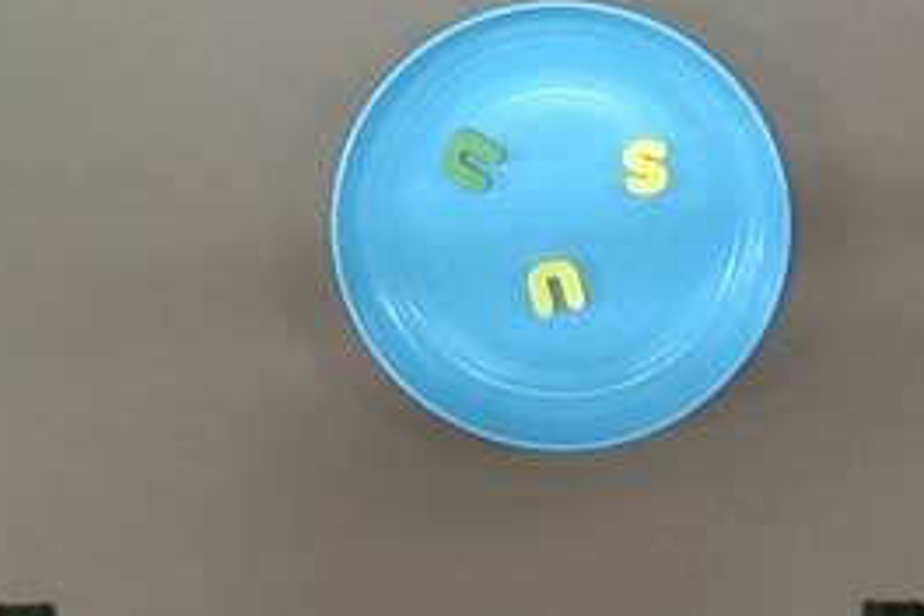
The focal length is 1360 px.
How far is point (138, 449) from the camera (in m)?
0.625
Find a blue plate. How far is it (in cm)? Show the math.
Pixel: (558, 218)
Endpoints: (334, 225), (789, 225)
Size in pixels = 789 - 334 = 455 px
True size ≈ 19.6 cm
Depth = focal length · true size / size in pixels = 1360 · 19.6 / 455 = 58.6 cm
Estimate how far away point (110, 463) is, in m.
0.626
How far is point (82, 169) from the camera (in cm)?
61.0
